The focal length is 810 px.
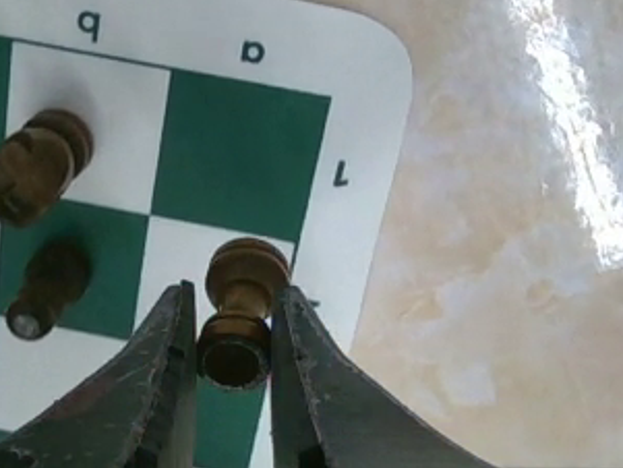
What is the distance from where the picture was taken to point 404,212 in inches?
7.72

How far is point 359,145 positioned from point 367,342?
0.175 ft

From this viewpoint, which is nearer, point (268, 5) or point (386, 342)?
point (268, 5)

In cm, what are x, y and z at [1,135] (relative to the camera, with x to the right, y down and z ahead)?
(-7.4, -2.4, 18.9)

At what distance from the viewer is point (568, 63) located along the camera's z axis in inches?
7.10

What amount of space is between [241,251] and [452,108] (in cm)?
6.2

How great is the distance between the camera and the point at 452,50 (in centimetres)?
18.0

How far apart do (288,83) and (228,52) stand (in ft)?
0.05

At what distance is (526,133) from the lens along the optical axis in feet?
0.61

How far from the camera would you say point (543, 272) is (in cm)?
20.2

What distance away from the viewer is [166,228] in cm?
19.8

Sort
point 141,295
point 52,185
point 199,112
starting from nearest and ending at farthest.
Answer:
1. point 52,185
2. point 199,112
3. point 141,295

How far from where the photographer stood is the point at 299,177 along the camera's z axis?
0.630 ft

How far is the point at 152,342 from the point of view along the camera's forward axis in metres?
0.11

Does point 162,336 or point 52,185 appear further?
point 52,185

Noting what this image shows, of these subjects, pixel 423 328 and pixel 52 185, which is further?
pixel 423 328

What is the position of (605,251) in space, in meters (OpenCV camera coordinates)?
(0.070, 0.004, 0.199)

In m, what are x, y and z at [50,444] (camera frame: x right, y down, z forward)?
(-0.025, 0.020, 0.077)

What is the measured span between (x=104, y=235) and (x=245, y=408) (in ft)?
0.20

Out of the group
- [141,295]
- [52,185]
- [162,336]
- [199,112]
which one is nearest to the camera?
[162,336]

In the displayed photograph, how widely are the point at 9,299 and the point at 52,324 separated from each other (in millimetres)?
32

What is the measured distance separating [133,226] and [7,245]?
1.32 inches

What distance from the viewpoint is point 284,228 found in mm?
197
